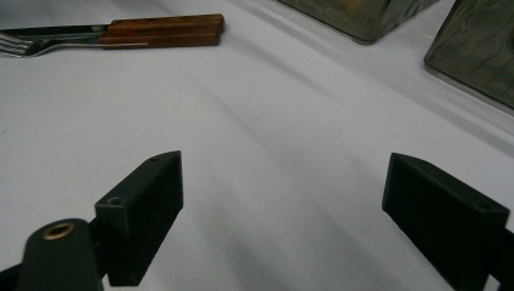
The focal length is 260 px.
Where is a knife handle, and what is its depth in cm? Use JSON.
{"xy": [195, 35], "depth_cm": 20.2}
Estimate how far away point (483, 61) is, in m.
0.15
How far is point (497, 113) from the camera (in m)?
0.15
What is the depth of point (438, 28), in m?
0.21
